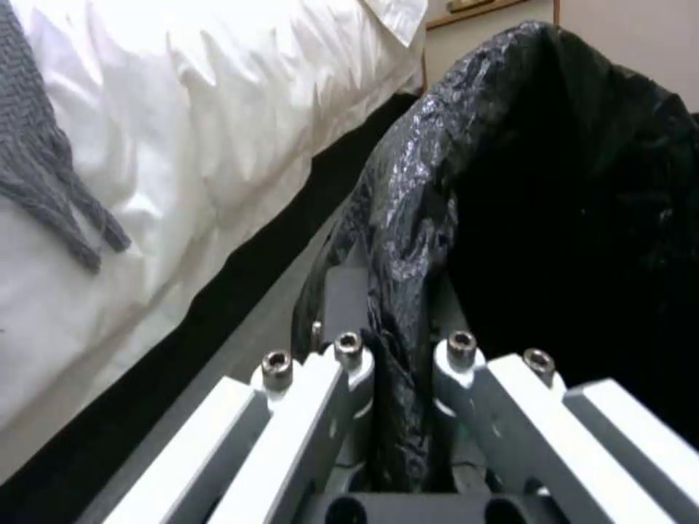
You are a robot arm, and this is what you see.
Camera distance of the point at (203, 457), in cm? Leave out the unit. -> 6.5
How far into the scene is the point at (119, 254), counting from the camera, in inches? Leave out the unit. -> 13.0
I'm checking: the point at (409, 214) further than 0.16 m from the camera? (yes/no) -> no
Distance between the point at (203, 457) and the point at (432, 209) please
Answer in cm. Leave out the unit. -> 7.7
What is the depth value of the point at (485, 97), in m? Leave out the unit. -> 0.124
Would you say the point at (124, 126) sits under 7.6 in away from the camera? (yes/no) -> no
